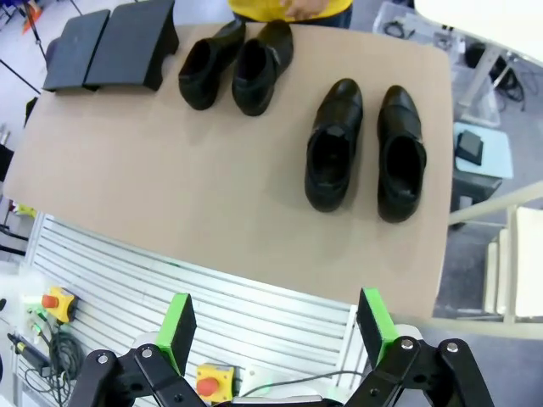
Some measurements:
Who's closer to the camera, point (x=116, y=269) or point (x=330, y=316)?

point (x=330, y=316)

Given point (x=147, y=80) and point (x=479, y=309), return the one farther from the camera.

point (x=479, y=309)

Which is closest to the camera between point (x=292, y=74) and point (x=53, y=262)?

point (x=292, y=74)

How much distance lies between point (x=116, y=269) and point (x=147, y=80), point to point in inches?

18.8

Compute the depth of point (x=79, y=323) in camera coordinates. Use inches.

27.8

